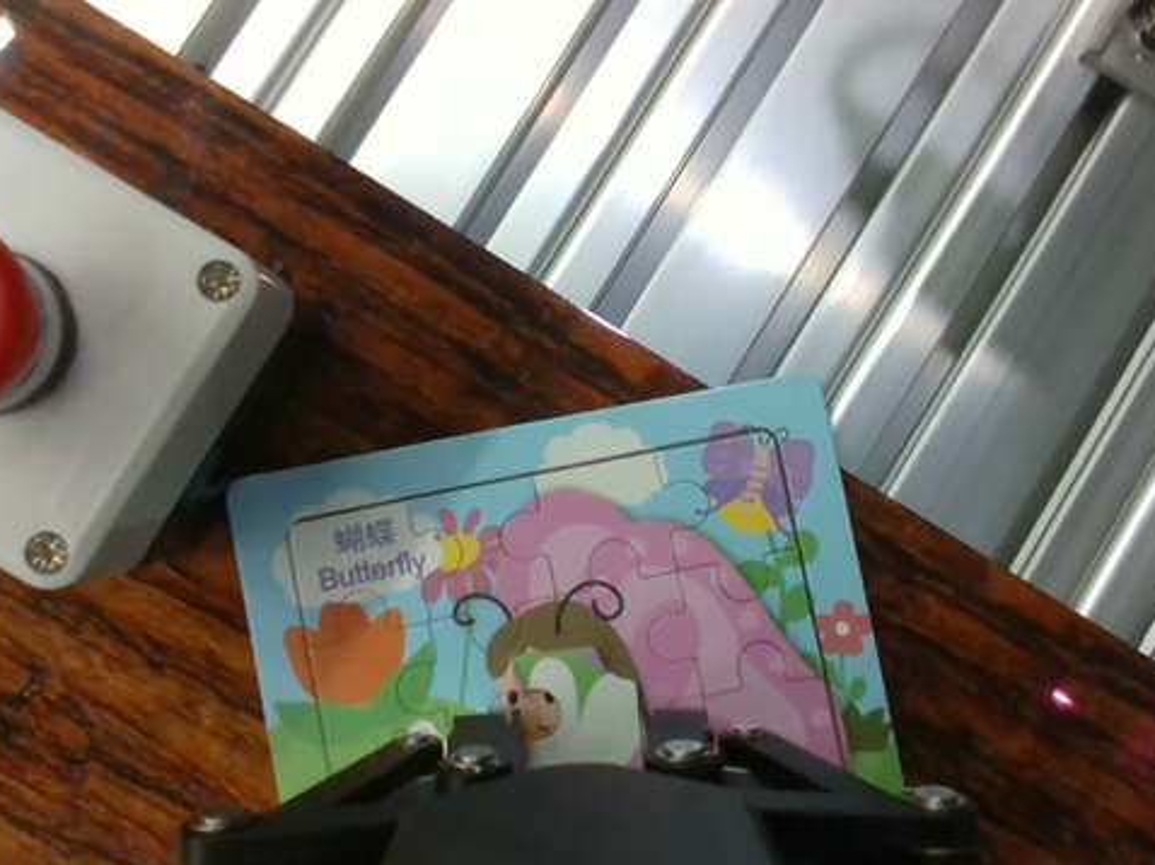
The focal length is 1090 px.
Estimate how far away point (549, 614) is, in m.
0.265
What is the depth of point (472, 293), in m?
0.273
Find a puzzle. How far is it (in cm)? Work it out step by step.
Pixel: (578, 571)
Endpoints: (260, 691), (859, 580)
Span in pixels = sqrt((859 - 260)^2 + (691 - 580)^2) = 609 px
True span ≈ 14.8 cm
Distance from the camera = focal length * true span / span in pixels = 1090 * 14.8 / 609 = 26.5 cm
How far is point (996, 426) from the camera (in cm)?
28.1
